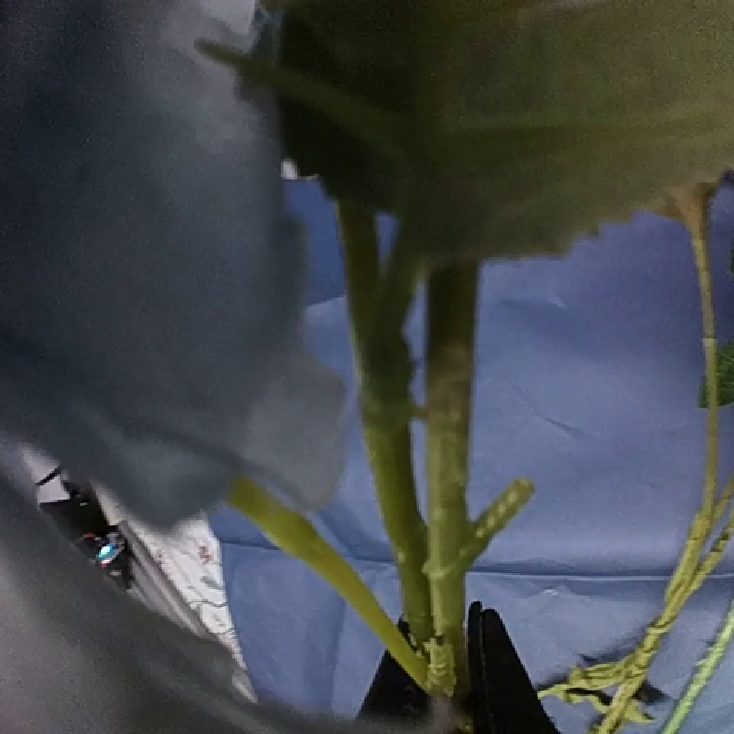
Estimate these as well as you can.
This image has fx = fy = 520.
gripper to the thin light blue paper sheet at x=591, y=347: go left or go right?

right

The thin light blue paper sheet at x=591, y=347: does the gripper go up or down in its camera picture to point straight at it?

up

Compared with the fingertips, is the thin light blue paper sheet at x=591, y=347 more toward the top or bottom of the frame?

top

